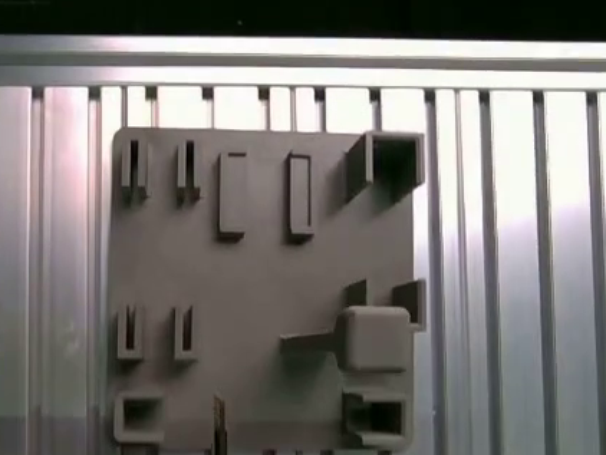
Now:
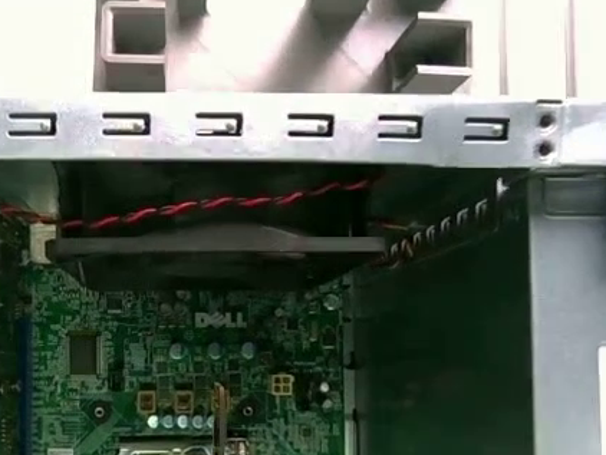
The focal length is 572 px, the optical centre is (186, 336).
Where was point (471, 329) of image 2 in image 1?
out of view
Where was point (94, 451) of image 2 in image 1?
out of view
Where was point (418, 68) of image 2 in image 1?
[361, 439]
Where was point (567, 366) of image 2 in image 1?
out of view
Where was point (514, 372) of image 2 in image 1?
out of view
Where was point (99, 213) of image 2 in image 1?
out of view
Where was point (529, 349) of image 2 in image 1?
out of view
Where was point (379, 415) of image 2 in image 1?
out of view
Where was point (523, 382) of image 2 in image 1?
out of view
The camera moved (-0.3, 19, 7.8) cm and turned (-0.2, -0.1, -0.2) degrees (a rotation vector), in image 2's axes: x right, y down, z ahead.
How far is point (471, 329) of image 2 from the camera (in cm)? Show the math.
Same point in image 1: out of view, so can't triangulate
Depth ≈ 18.3 cm
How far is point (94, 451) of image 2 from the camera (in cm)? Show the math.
Same point in image 1: out of view, so can't triangulate
Depth ≈ 28.8 cm
